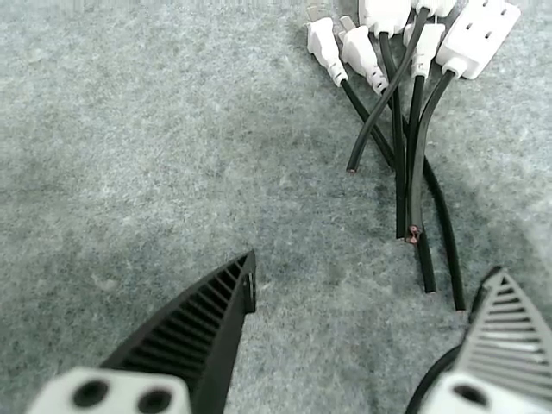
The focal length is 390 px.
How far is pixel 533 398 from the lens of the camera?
72 millimetres

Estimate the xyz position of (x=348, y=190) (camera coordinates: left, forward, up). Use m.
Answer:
(-0.038, 0.206, 0.010)

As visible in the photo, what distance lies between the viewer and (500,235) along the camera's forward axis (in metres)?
0.196

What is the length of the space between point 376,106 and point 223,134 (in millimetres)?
85

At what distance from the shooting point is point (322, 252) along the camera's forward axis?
0.192 metres

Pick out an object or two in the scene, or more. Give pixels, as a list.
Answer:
- bundled cords (400, 185)

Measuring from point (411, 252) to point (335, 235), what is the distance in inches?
1.49

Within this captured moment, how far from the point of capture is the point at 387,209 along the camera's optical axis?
0.202 metres

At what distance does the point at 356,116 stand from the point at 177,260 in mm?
127

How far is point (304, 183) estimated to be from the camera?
8.19 inches

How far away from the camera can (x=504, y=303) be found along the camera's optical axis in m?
0.097

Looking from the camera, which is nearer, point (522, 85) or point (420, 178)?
point (420, 178)

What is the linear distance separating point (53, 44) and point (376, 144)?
21.1cm

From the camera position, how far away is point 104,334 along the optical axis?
0.180m

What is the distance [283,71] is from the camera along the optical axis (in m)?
0.237

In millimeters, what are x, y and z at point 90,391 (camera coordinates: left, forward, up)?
(35, 73, -34)

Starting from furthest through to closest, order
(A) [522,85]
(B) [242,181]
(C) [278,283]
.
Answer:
(A) [522,85] → (B) [242,181] → (C) [278,283]

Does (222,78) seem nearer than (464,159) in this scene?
No
